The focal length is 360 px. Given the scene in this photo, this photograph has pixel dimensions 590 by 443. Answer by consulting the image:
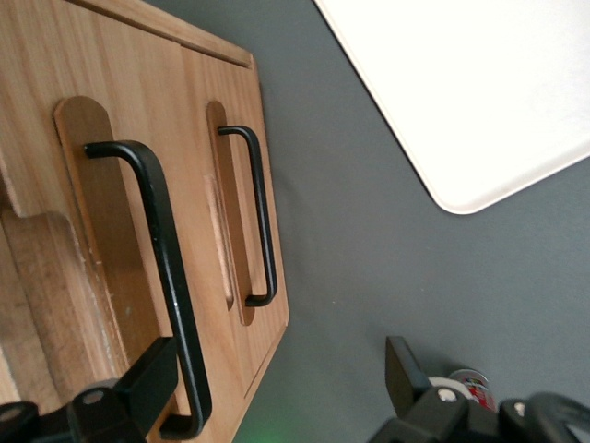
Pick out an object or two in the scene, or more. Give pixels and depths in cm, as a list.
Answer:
- cream tray (479, 92): 36.5 cm

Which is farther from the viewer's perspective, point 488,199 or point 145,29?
point 488,199

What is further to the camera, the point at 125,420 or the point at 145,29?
the point at 145,29

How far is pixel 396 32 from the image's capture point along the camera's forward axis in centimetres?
36.6

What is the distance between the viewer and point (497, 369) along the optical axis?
0.446 meters

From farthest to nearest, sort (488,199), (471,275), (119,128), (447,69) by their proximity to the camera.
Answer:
(471,275)
(488,199)
(447,69)
(119,128)

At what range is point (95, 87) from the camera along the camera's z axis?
0.169 m

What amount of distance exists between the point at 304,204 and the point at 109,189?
293 millimetres

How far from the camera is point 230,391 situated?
0.300m

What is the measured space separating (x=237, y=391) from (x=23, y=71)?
0.282 m

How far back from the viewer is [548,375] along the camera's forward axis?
1.416 ft

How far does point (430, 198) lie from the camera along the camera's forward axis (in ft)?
1.339

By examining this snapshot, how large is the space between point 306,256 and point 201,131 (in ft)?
0.792

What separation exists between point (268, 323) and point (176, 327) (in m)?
0.246

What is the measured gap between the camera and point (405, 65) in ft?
1.225

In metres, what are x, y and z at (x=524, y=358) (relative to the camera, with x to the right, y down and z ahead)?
(0.278, 0.169, 0.434)

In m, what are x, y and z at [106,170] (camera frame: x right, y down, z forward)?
(-0.093, -0.025, 0.170)

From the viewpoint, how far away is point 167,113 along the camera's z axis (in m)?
0.227
